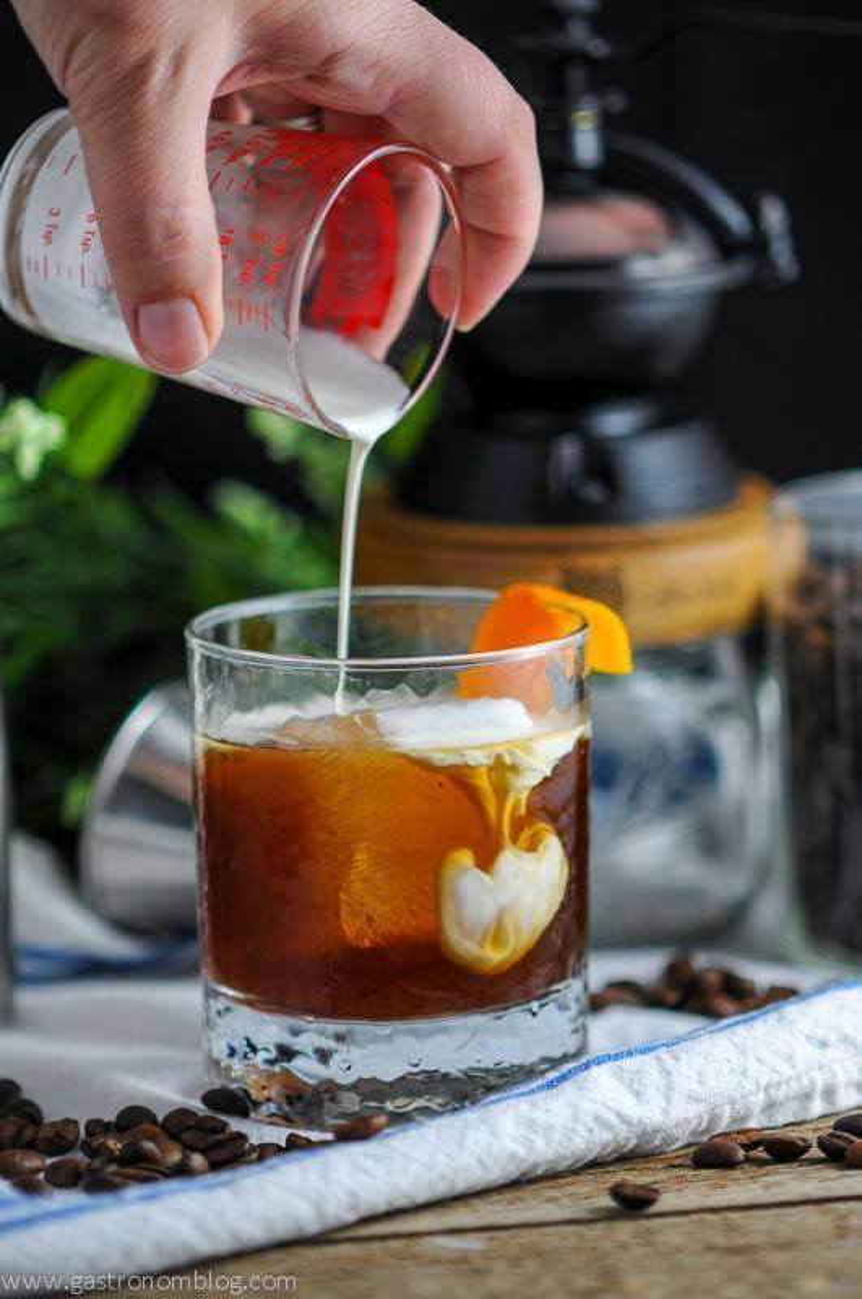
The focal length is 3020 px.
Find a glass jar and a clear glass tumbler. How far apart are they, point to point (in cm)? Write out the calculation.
Glass jar: at (676, 794), depth ≈ 73.7 cm
Clear glass tumbler: at (388, 851), depth ≈ 58.0 cm
Gap in the image plane ≈ 6.8 cm
Depth gap = 73.7 − 58.0 = 15.7 cm
Total distance = √(gap in the image plane² + depth gap²) = √(6.8² + 15.7²) = 17.1 cm
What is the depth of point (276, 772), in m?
0.58
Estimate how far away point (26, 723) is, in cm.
84.9
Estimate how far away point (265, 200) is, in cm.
57.5
